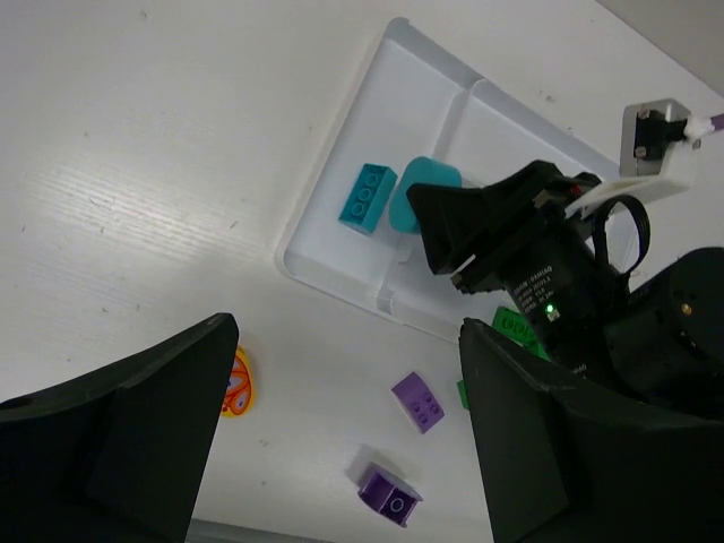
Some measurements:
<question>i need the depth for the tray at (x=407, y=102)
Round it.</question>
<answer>46 centimetres</answer>
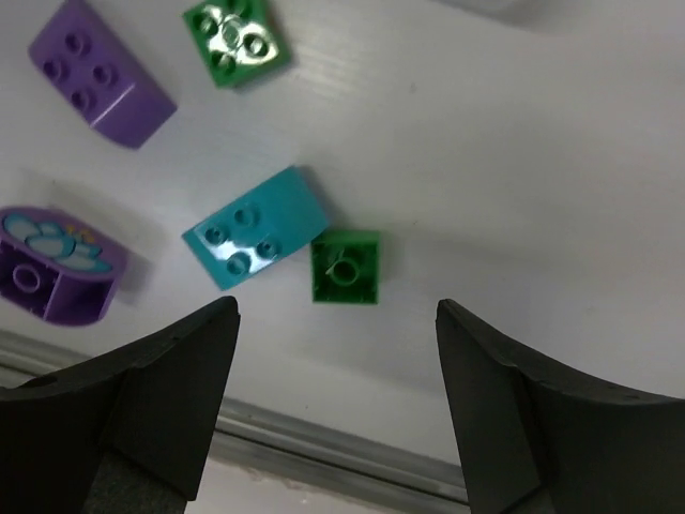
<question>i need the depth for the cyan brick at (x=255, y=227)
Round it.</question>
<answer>17 centimetres</answer>
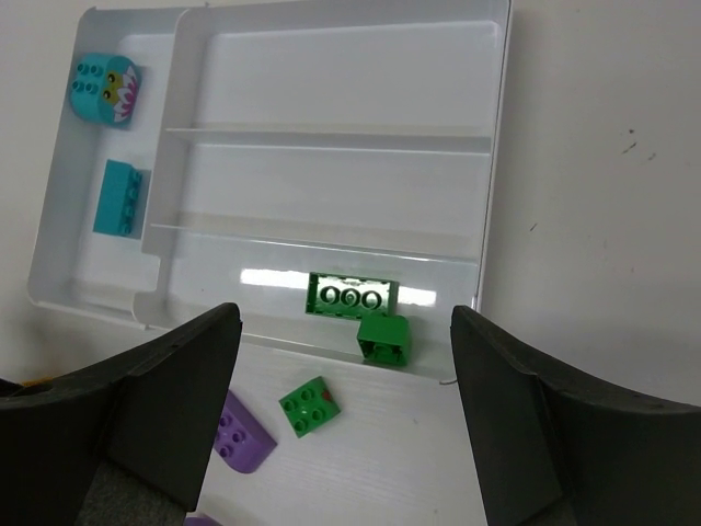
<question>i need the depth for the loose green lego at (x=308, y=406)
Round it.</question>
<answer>31 centimetres</answer>
